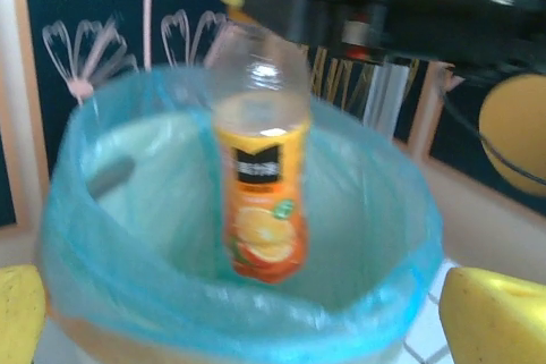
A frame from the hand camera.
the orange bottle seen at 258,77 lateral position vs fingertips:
11 mm to the right.
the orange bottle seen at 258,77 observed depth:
256 mm.
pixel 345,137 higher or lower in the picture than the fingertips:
Higher.
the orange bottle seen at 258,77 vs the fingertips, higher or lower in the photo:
Higher.
